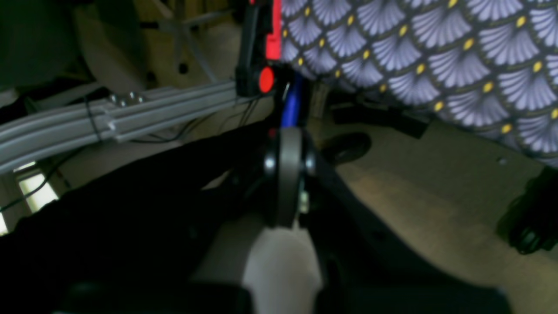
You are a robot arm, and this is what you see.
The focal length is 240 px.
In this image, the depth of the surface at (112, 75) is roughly 96.6cm.
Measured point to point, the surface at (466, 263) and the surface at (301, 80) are 108.6cm apart.
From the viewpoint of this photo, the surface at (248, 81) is 21.0cm away.
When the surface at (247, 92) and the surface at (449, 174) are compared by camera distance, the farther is the surface at (449, 174).
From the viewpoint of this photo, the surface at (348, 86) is 20.4cm away.
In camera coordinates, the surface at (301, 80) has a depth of 30.1cm.
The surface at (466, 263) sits 93.9cm from the camera.
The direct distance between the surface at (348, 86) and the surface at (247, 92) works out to 8.9cm.
